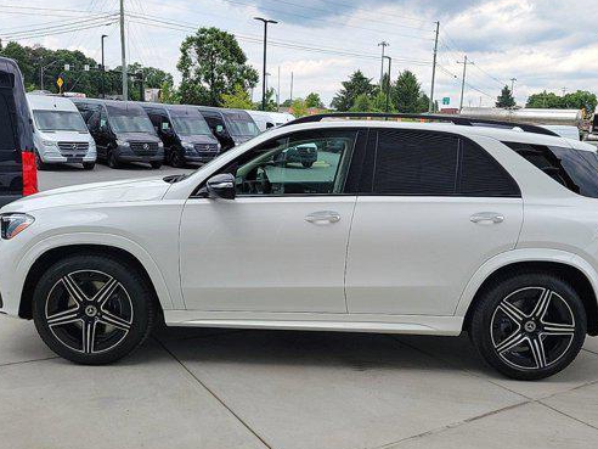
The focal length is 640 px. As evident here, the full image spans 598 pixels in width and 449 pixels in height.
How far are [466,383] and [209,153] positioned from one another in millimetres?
22014

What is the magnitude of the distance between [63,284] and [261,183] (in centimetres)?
148

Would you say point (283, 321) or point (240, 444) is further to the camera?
point (283, 321)

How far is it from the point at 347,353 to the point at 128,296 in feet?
5.40

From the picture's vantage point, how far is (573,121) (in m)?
46.8

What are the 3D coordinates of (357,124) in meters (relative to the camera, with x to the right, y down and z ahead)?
(0.41, -0.69, 4.39)

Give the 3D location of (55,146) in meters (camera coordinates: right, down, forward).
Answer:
(-7.88, -2.51, 21.00)

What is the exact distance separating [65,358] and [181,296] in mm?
927

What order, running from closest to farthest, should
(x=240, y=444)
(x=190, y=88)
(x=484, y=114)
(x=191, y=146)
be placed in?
(x=240, y=444), (x=191, y=146), (x=484, y=114), (x=190, y=88)

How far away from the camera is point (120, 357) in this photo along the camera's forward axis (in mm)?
4362

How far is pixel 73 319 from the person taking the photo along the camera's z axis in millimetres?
4319

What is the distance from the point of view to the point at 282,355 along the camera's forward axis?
467 centimetres

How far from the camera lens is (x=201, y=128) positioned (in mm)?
26291

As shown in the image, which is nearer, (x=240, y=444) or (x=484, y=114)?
(x=240, y=444)

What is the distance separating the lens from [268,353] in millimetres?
4714

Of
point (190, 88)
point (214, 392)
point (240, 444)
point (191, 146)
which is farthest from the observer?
point (190, 88)

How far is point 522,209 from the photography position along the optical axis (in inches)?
162

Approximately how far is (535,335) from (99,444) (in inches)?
109

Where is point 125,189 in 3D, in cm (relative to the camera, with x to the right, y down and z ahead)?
(-123, -25, 458)

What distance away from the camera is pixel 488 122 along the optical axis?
4594 millimetres

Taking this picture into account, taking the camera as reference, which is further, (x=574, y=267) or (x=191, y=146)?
(x=191, y=146)

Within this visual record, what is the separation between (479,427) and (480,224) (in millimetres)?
1291

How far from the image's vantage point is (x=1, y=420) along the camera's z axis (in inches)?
138
